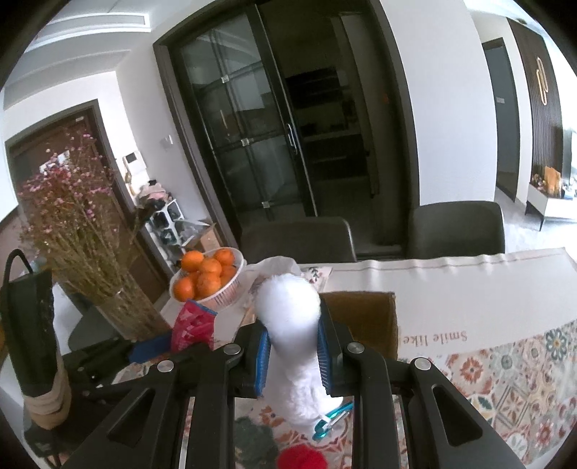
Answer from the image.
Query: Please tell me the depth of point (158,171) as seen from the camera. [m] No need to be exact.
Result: 1.6m
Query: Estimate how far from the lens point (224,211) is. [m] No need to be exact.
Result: 1.8m
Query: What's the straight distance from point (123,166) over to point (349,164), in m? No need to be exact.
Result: 2.8m
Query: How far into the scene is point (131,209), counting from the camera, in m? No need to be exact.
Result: 1.6m
